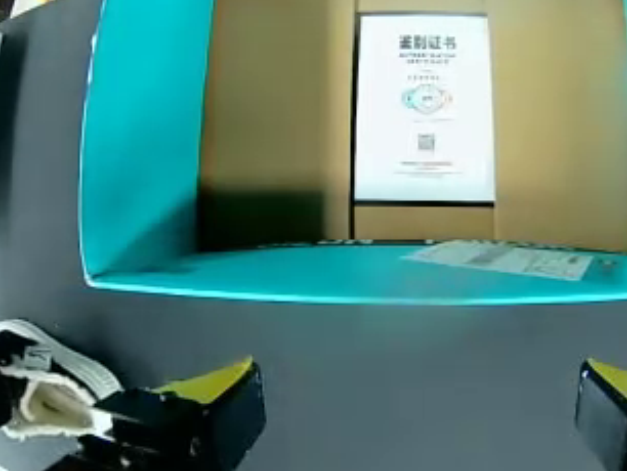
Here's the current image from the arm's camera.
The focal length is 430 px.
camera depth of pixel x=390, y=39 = 13.3 inches
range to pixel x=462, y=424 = 13.3 inches
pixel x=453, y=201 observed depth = 13.0 inches
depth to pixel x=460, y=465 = 13.4 inches
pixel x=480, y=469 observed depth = 13.3 inches
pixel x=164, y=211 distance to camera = 12.7 inches
